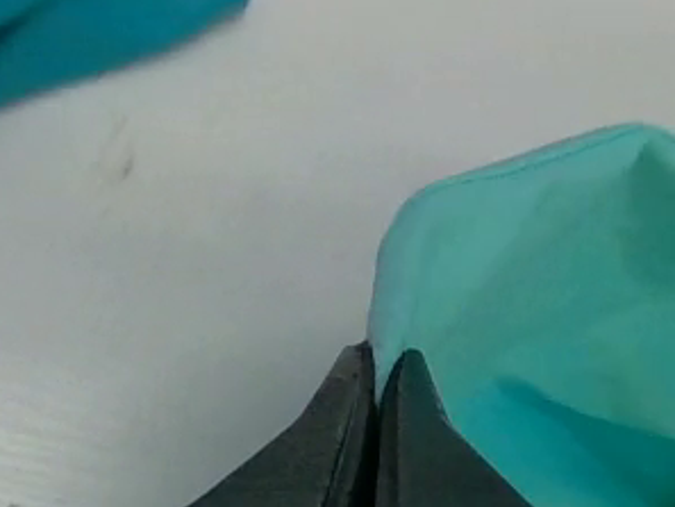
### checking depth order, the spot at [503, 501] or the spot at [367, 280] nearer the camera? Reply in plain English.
Going with the spot at [503, 501].

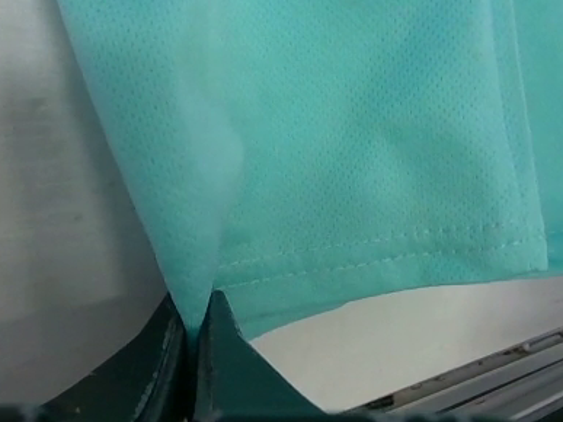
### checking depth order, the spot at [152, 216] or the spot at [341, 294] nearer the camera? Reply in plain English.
Going with the spot at [152, 216].

